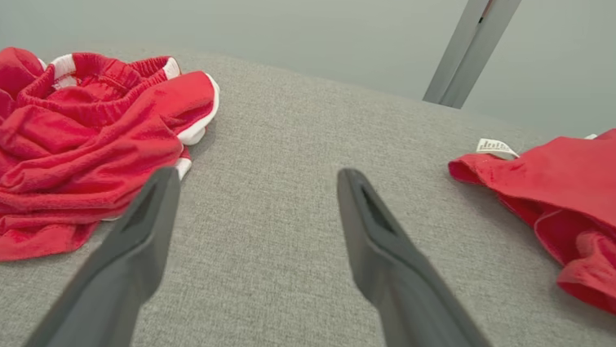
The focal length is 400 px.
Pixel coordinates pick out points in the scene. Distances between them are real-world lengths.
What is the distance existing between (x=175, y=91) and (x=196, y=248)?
0.340 feet

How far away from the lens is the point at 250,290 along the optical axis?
0.651 ft

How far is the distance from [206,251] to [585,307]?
0.711 ft

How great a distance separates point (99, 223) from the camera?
199mm

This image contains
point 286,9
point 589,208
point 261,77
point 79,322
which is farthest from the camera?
point 286,9

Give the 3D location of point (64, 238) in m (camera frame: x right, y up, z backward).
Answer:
(-0.119, -0.032, -0.181)

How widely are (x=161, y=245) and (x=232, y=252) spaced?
0.131 metres

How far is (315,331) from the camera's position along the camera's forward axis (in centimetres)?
19.2

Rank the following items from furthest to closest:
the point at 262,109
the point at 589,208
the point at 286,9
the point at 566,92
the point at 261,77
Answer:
the point at 566,92, the point at 286,9, the point at 261,77, the point at 262,109, the point at 589,208

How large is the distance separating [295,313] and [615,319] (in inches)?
7.33

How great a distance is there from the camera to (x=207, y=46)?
0.715 m

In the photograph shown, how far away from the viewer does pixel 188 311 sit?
18.2cm

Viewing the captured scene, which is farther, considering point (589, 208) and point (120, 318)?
point (589, 208)

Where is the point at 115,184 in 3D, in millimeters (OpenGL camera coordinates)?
(-97, -6, -189)

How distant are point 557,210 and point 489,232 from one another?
40 mm

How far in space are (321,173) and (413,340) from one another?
218 millimetres

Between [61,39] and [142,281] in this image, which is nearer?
[142,281]

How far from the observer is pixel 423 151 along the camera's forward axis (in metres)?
0.342

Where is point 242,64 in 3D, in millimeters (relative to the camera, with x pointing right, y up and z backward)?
(-69, 116, -415)

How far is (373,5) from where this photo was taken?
0.674m

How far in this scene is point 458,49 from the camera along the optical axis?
28.23 inches

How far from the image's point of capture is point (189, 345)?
17.1 cm

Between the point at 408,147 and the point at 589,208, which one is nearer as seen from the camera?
the point at 589,208
